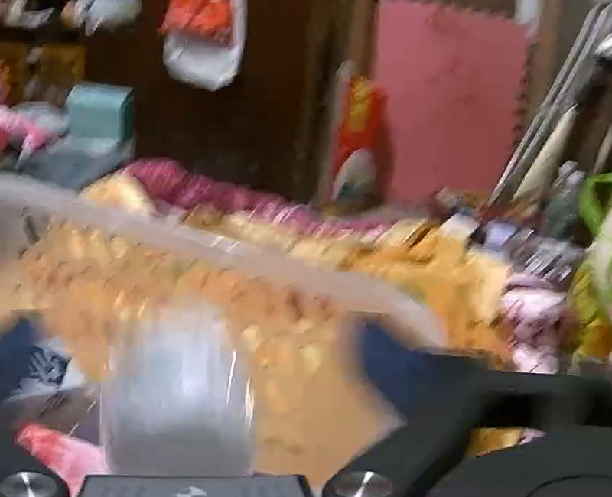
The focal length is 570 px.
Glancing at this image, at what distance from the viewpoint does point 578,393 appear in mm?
83

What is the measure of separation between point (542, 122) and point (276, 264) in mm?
1568

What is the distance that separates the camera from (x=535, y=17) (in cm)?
231.3

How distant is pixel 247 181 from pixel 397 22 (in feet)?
3.199

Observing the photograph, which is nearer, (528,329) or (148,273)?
(148,273)

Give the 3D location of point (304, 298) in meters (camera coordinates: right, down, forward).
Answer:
(0.000, 0.025, 0.283)

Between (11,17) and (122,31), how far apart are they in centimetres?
70.2

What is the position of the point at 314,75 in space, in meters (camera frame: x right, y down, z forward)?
(0.044, -0.700, 2.254)

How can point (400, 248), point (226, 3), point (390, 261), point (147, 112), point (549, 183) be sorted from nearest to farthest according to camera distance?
1. point (390, 261)
2. point (400, 248)
3. point (549, 183)
4. point (226, 3)
5. point (147, 112)

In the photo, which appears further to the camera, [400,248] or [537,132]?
[537,132]

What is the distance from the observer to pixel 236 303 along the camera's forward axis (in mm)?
290

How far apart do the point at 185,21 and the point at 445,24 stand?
1136 millimetres

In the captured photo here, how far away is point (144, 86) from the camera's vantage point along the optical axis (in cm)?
234.7

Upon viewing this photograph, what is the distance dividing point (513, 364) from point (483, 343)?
5.8 cm

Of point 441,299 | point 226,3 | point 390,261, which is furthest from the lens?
point 226,3

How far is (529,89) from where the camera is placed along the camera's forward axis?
237.7 cm

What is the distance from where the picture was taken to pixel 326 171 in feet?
8.106

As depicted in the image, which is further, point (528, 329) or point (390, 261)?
point (390, 261)

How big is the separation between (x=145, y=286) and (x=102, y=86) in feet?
7.793

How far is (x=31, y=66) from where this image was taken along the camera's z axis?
242.5cm

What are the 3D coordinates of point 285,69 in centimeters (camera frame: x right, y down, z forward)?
(-7.0, -70.8, 219.0)

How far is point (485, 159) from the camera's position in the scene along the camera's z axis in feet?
8.226

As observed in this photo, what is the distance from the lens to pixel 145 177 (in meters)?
1.219
